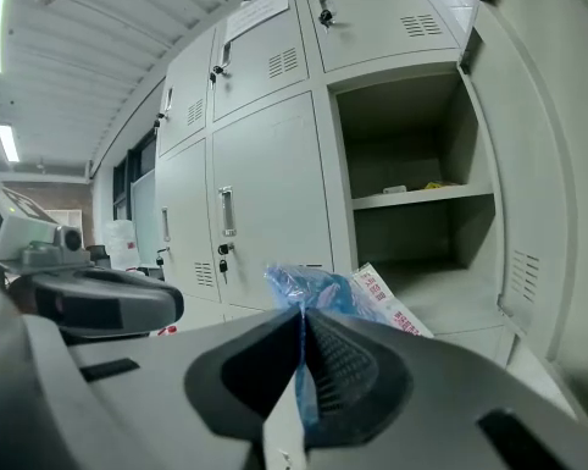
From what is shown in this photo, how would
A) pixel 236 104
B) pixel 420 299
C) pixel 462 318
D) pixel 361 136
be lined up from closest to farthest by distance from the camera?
1. pixel 462 318
2. pixel 420 299
3. pixel 236 104
4. pixel 361 136

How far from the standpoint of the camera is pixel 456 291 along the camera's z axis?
11.99 inches

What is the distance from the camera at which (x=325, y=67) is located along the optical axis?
263 mm

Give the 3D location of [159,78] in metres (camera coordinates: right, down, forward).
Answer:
(-1.402, -1.534, 1.259)

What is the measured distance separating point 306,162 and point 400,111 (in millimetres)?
317

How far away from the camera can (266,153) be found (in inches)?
13.26

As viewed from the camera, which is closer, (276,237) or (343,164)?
(343,164)

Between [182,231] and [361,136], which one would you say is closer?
[182,231]

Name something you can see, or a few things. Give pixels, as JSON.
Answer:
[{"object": "blue film", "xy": [321, 287]}]

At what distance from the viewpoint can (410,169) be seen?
56.3 cm

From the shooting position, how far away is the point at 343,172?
286mm

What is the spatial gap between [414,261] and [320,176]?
50.3cm

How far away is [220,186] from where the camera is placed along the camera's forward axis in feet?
1.317

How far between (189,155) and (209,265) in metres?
0.303

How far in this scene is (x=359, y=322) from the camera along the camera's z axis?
0.297 feet

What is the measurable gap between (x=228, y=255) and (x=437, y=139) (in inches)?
29.24

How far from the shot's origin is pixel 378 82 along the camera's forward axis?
0.804 feet

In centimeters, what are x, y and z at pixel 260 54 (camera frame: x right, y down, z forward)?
(-8.7, -42.6, 32.0)
